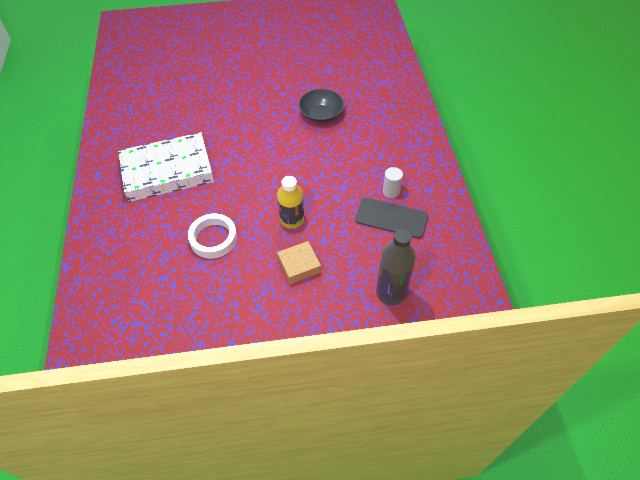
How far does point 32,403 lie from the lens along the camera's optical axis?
66.0 centimetres

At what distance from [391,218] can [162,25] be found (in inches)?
38.08

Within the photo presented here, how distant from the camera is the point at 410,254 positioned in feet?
3.188

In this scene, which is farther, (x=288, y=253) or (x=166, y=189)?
(x=166, y=189)

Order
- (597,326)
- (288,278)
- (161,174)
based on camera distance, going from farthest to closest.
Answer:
(161,174) > (288,278) > (597,326)

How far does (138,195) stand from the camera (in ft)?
4.067

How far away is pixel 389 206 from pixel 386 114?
0.309 meters

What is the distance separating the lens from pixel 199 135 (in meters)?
1.320

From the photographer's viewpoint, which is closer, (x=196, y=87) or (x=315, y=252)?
(x=315, y=252)

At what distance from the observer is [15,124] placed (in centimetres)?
226.5

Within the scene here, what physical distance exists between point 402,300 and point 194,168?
1.845 feet

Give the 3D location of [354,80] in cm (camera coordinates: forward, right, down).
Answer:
(148.4, 9.4, -43.4)

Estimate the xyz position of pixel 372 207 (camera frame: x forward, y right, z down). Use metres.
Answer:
(1.222, 0.118, -0.073)

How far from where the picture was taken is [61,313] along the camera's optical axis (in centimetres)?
108.5

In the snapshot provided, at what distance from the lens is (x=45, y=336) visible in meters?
1.715

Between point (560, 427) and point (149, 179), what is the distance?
129.4 cm

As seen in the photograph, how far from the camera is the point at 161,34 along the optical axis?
160.9 centimetres

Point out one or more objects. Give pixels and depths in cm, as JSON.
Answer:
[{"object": "phone", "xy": [391, 217], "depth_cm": 120.6}, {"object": "bowl", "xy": [321, 105], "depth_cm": 142.2}]
